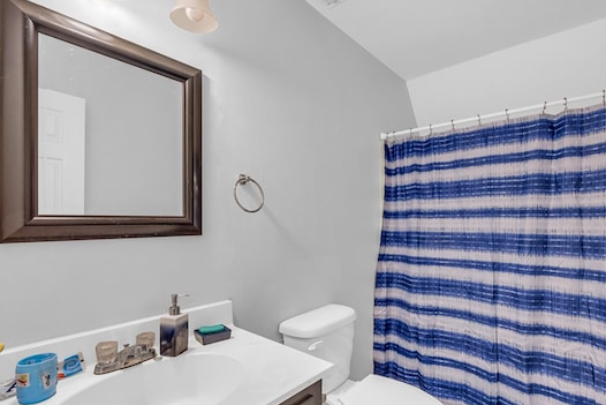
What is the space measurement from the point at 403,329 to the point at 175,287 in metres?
1.54

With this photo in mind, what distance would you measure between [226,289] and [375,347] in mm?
1322

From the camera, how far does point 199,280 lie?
1219 millimetres

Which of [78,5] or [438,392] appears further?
[438,392]

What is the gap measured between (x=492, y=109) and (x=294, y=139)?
1.47 m

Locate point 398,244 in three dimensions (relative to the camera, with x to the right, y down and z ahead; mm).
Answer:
(647, 283, 2124)

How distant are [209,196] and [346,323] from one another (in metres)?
0.92

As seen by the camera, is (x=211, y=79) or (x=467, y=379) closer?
(x=211, y=79)

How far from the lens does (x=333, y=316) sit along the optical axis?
1.57 meters

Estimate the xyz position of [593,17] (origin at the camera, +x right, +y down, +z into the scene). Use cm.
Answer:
(157, -99, 167)

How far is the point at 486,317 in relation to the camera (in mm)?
1760

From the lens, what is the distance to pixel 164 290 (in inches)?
44.3

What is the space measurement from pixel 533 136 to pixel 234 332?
1771 millimetres

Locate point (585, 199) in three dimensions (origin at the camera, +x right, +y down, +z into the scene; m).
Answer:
(1.40, -0.02, 1.50)

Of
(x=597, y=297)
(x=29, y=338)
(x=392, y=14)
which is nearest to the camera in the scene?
(x=29, y=338)

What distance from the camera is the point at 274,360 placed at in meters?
0.95

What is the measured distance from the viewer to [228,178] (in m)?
1.33

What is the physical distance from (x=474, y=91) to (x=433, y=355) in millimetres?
1777

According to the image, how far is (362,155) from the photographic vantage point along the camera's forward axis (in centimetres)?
207

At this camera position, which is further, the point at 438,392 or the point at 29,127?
the point at 438,392

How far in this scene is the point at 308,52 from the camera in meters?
1.71

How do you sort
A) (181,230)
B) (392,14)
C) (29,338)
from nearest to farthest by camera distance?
(29,338)
(181,230)
(392,14)

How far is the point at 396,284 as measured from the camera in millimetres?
2095
